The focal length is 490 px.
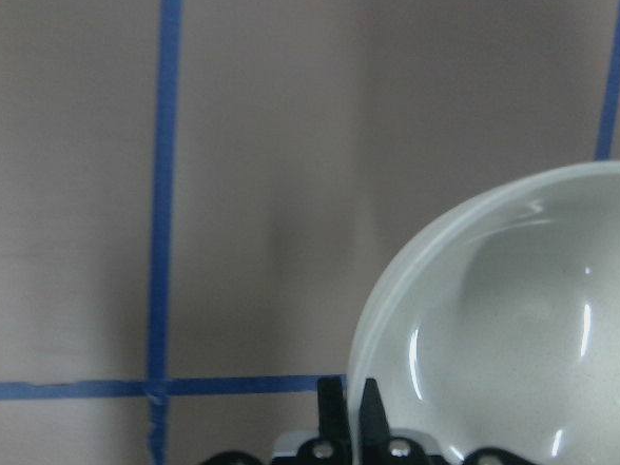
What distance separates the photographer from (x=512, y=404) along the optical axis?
197 millimetres

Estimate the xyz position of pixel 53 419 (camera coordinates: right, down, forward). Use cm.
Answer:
(-14.1, 10.3, 27.2)

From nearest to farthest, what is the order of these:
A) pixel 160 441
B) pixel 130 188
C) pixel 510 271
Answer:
pixel 510 271 < pixel 130 188 < pixel 160 441

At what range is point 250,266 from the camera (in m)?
0.270

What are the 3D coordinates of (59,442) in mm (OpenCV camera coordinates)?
(-139, 116, 274)

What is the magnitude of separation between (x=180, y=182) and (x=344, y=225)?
0.090 meters

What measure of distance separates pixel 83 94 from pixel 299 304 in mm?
155

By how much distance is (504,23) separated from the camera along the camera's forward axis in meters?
0.263

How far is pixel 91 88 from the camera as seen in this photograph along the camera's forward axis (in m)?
0.238

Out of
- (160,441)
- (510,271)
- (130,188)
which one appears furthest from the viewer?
(160,441)

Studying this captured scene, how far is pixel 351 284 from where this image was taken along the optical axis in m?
0.281

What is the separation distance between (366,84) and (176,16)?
100 millimetres

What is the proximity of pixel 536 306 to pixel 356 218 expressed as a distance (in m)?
0.108

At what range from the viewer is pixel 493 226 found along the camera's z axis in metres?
0.183

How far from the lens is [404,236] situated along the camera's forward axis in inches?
11.02

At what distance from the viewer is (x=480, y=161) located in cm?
27.7

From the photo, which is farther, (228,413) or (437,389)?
(228,413)

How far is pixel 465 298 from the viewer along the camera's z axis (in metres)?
0.193

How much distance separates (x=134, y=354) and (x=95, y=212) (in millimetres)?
81

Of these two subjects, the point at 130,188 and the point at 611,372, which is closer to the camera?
the point at 611,372

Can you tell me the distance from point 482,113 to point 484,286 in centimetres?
12.1

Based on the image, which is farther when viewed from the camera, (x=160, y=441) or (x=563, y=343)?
(x=160, y=441)

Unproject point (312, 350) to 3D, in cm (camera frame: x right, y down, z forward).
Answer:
(0.2, 6.8, 28.7)
